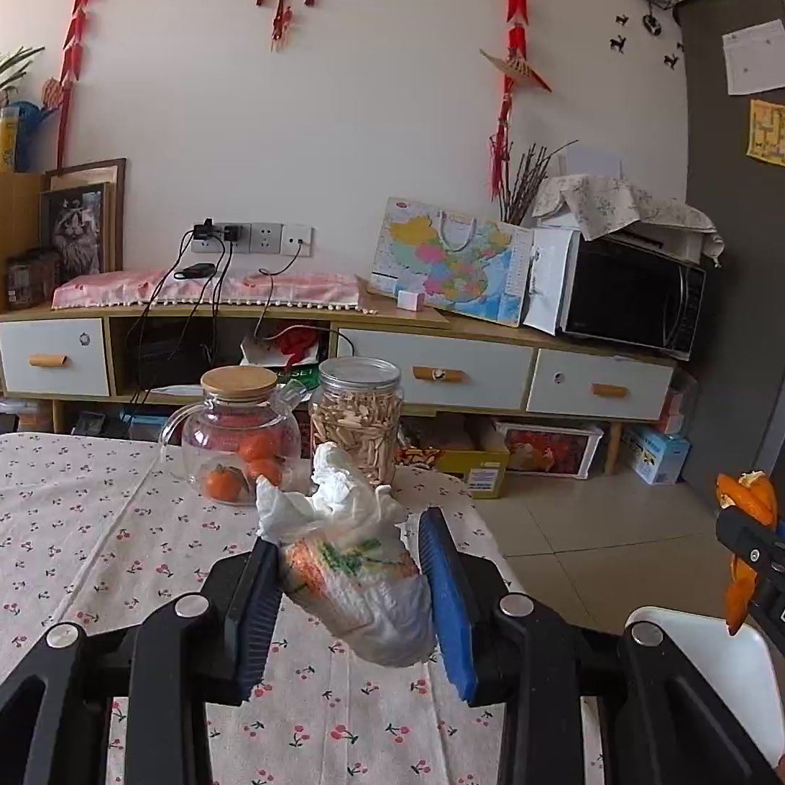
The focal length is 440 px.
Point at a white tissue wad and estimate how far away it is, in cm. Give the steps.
Location: (349, 568)
Edge pixels: (285, 592), (401, 539)
Apparent size = sqrt((401 - 285)^2 + (592 - 539)^2) = 128 px
Real size: about 3.0 cm
Depth = focal length * real size / apparent size = 440 * 3.0 / 128 = 10.3 cm
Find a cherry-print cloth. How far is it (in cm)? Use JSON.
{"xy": [349, 763], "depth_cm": 21.3}
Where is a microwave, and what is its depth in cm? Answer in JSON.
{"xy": [621, 290], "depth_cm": 89.6}
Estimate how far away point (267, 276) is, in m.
1.014
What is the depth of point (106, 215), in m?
1.035
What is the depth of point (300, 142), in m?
1.026
